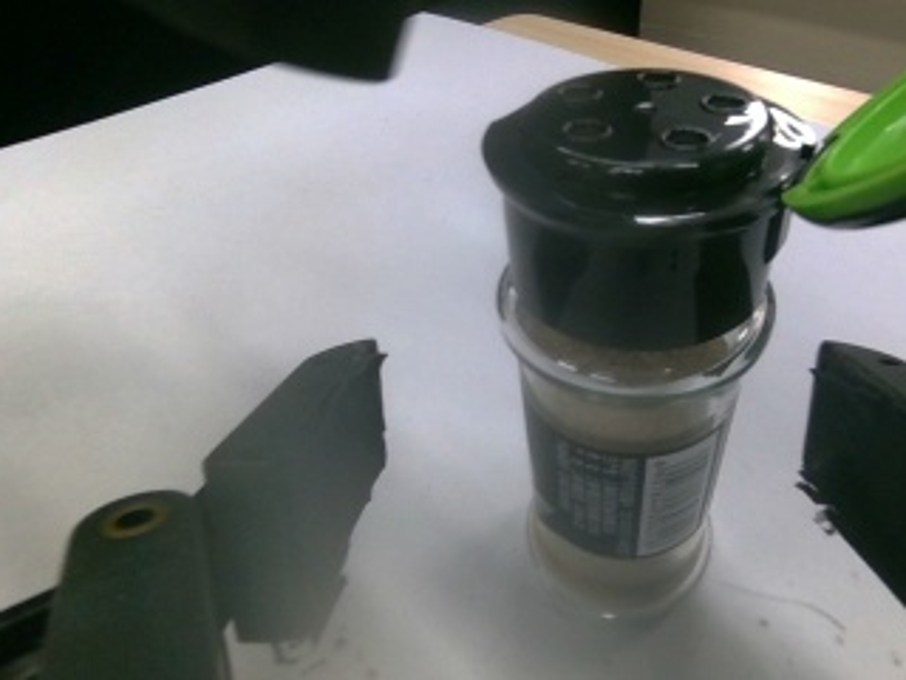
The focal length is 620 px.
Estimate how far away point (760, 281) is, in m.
0.08
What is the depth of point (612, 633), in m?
0.13
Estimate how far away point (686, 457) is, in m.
0.10
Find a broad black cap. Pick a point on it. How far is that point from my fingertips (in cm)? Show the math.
Where the fingertips would meet: pixel (587, 387), depth ~ 11.2 cm
Broad black cap: pixel (646, 162), depth ~ 6.8 cm
Ahead = object depth - fingertip depth = 6.8 - 11.2 = -4.4 cm
Right of the fingertips ~ 0.3 cm
Down from the fingertips ~ -2.8 cm
Straight-line distance = sqrt(ahead**2 + right**2 + down**2) = sqrt((-4.4)**2 + 0.3**2 + (-2.8)**2) = 5.2 cm
